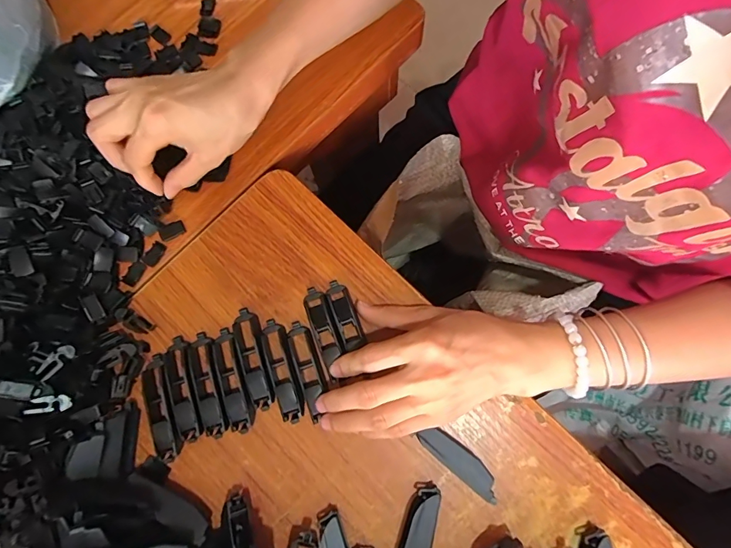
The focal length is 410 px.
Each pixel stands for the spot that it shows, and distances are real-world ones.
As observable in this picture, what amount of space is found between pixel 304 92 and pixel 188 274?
0.190 m

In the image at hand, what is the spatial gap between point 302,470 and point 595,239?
26.2 cm

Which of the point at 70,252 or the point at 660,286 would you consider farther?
the point at 660,286

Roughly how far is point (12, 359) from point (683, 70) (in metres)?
0.418

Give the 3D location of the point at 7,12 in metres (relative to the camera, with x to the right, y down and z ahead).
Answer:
(-0.273, -0.199, 0.308)

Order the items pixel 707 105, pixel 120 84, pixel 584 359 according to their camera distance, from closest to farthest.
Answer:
pixel 707 105, pixel 584 359, pixel 120 84

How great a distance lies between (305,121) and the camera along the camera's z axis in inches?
14.15

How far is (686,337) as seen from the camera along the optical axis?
267 mm

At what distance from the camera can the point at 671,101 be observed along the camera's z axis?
17.6cm

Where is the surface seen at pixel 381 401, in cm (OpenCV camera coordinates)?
(1.0, 8.1, 25.8)

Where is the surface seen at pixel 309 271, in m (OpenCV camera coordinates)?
(-0.045, -0.002, 0.329)

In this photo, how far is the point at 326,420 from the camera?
28.4cm

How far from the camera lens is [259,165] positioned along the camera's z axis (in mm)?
352

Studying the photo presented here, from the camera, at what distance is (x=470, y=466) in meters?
0.284

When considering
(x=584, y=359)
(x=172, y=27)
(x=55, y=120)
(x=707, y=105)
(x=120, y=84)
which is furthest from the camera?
(x=172, y=27)

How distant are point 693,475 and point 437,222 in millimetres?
514

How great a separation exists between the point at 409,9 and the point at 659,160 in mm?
272

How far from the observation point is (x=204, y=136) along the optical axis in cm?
29.3

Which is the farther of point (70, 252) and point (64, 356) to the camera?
point (70, 252)

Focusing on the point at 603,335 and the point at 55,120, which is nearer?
the point at 603,335

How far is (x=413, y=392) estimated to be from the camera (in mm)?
257

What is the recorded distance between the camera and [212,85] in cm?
28.8

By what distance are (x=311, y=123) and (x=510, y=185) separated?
17.9 cm
